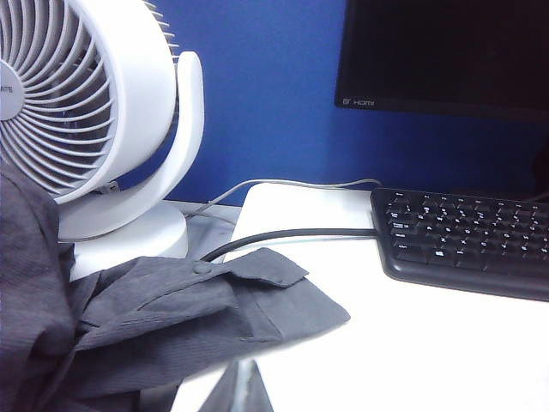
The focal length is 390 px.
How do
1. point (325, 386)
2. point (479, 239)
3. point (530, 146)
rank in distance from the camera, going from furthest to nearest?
point (530, 146), point (479, 239), point (325, 386)

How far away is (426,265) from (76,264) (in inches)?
12.02

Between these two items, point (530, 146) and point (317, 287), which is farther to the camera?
point (530, 146)

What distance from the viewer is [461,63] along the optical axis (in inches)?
14.69

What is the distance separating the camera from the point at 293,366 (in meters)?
0.254

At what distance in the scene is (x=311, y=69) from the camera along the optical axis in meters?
0.507

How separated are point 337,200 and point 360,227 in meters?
0.072

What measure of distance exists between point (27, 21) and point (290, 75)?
31.2 centimetres

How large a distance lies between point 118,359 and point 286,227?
0.795 ft

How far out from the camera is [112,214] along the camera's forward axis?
14.81 inches

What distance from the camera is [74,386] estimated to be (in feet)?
0.666

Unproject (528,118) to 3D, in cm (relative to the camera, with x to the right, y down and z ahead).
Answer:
(25.1, -9.0, 39.8)

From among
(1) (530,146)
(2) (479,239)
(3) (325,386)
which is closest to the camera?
(3) (325,386)

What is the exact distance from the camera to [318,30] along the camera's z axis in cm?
48.7

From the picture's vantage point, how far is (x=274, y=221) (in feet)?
1.443

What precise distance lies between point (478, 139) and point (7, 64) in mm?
526

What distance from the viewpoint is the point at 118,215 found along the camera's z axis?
0.377 meters

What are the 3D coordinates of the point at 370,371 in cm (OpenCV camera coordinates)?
(5.7, 10.7, 25.4)

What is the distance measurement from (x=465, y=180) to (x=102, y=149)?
1.578 feet

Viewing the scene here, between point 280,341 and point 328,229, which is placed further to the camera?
point 328,229

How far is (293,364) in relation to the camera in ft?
0.837

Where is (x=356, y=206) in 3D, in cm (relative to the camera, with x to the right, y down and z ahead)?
(9.4, -0.1, 48.9)
